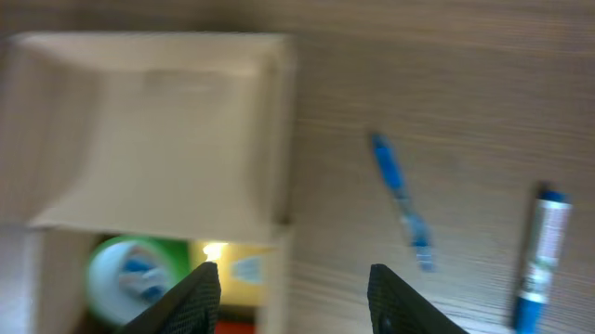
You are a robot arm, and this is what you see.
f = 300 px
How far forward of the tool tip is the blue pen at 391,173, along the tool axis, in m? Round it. 0.19
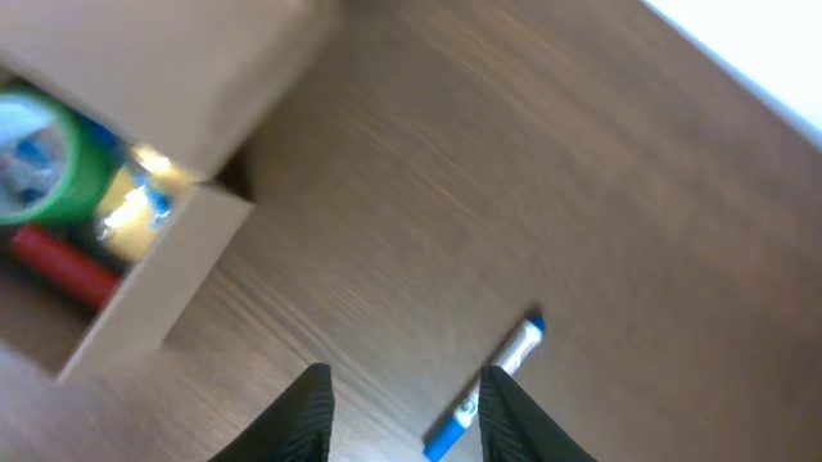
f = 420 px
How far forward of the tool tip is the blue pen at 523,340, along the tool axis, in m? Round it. 0.19
